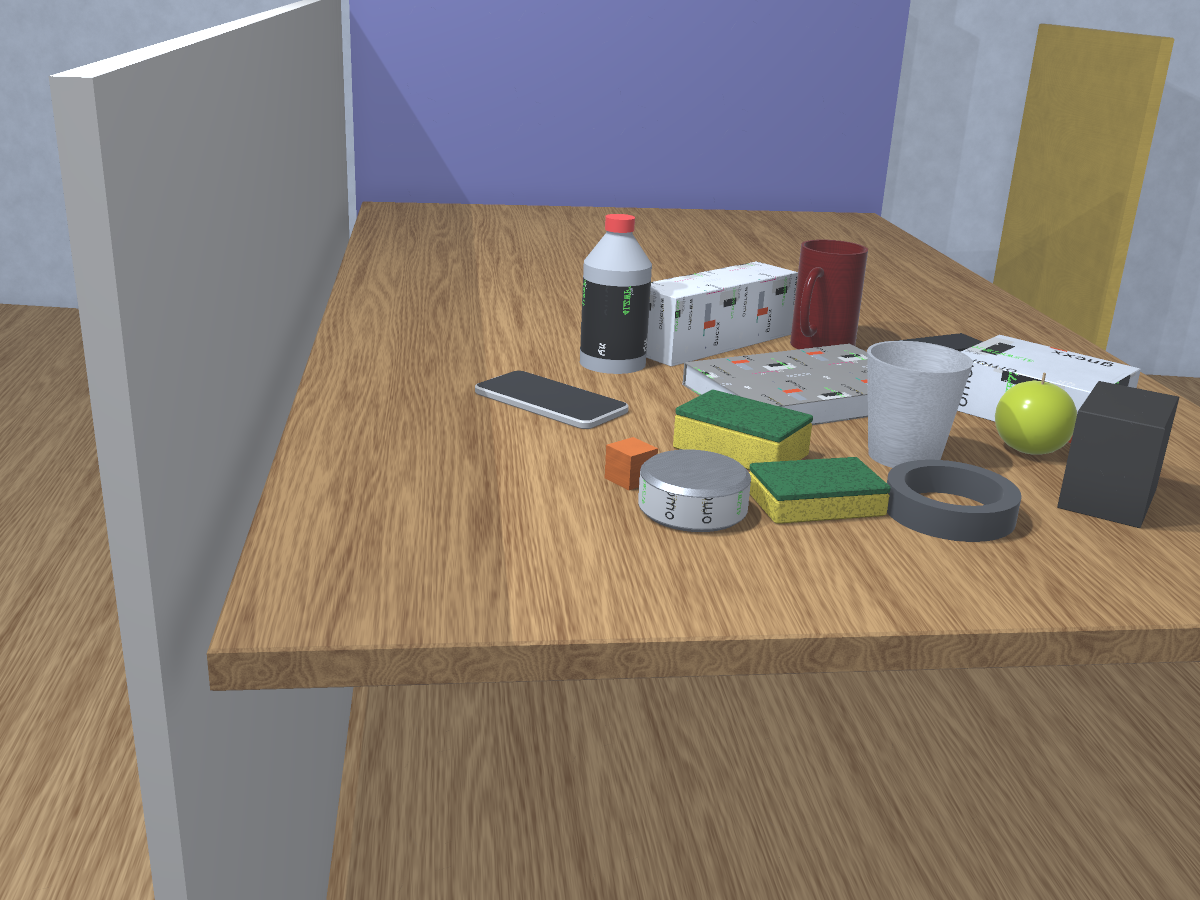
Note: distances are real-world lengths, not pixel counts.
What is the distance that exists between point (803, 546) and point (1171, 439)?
465 millimetres

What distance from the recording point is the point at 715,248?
1771 mm

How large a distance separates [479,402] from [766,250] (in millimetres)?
802

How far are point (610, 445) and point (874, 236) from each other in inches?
43.76

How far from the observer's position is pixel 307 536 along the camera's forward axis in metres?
0.840

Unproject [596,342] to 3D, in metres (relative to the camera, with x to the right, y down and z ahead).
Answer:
(-0.004, -0.110, 1.198)

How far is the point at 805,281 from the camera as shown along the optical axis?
1284 mm

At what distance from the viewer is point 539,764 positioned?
1888 millimetres

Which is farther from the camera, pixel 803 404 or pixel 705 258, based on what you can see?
pixel 705 258

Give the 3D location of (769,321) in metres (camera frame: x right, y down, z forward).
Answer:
(0.193, -0.146, 1.328)

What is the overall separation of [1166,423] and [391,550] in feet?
1.941

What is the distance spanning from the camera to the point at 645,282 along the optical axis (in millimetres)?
1183

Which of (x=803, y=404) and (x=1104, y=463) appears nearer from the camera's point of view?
(x=1104, y=463)

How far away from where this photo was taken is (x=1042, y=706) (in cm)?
210.6

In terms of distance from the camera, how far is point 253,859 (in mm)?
1009

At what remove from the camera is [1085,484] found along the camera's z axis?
927 mm
